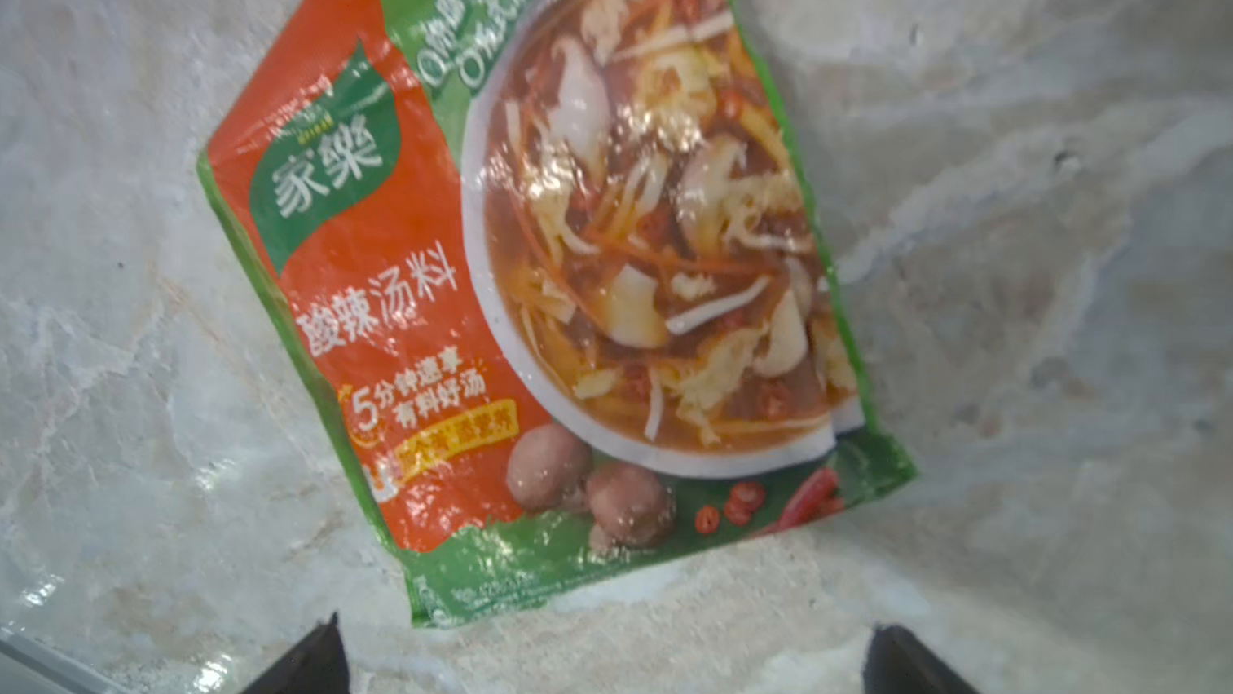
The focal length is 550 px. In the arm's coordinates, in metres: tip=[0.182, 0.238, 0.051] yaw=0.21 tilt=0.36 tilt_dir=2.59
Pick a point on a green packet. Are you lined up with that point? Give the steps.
Green packet: at (507, 189)
Where the gripper would land: (633, 573)
Gap right in the image ≈ -0.026 m
Gap up in the image ≈ 0.074 m
Image right, in the arm's axes = (cos(yaw), sin(yaw)) = (cos(0.21), sin(0.21)) = (0.978, 0.208)
Image up, in the arm's axes = (-sin(yaw), cos(yaw)) = (-0.208, 0.978)
Move = gap right * image right + gap up * image up = -0.026 * (0.978, 0.208) + 0.074 * (-0.208, 0.978) = (-0.041, 0.067) m
Target = tip + move = (0.182, 0.238) + (-0.041, 0.067) = (0.141, 0.305) m
Length of the move = sqrt((-0.041)^2 + 0.067^2) = 0.079 m
Lined up (within 0.02 m)? 0.079 >= 0.02, so no
